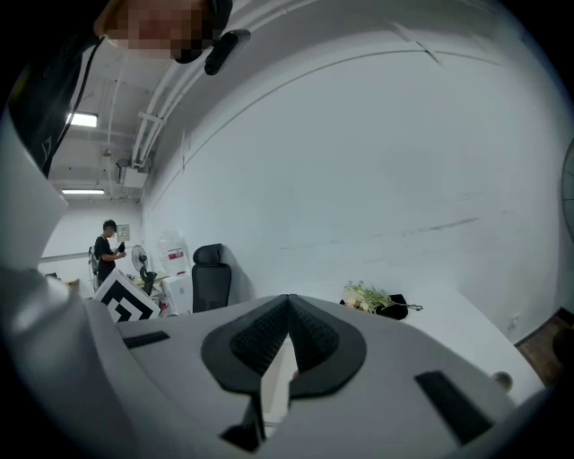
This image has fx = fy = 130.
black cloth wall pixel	no black cloth wall in this image
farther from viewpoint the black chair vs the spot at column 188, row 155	spot at column 188, row 155
